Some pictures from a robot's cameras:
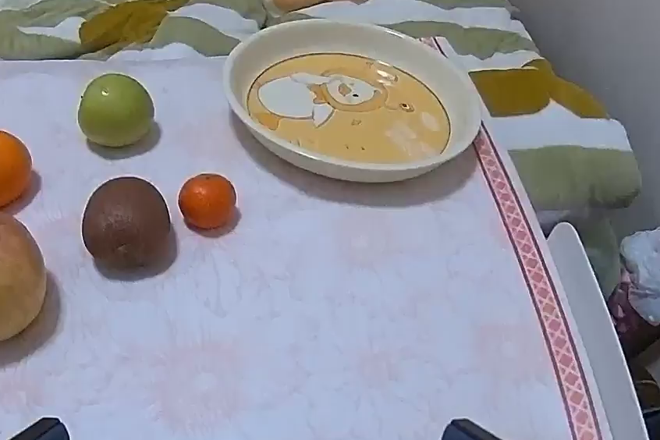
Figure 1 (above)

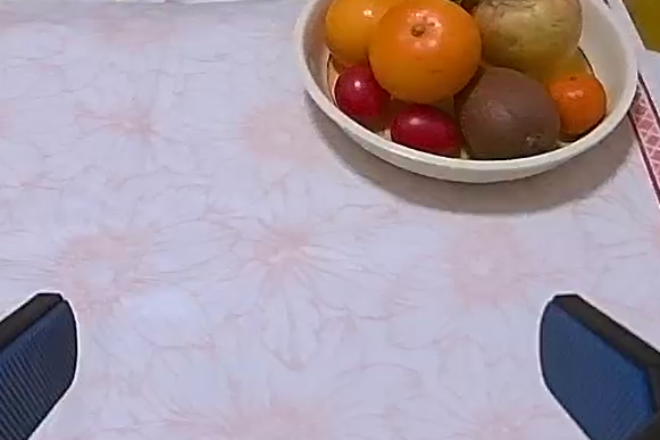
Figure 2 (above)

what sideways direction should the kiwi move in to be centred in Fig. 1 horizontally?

right

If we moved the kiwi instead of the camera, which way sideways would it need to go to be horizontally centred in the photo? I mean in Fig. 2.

left

